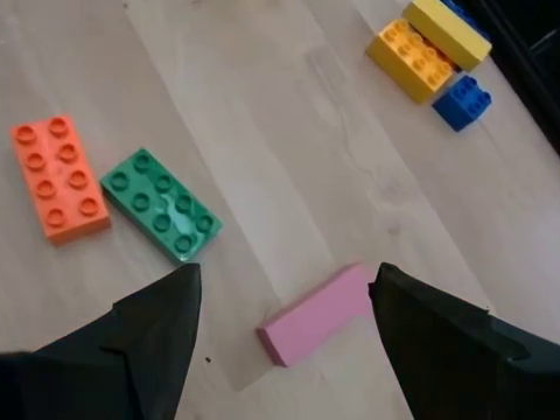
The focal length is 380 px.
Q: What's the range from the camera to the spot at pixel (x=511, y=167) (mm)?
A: 328 mm
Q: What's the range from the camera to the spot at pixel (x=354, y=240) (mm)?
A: 255 mm
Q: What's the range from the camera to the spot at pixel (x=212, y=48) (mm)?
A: 267 mm
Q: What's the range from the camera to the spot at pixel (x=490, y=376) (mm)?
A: 63 mm
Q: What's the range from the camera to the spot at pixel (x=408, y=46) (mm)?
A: 301 mm
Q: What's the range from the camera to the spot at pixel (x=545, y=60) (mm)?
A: 366 mm
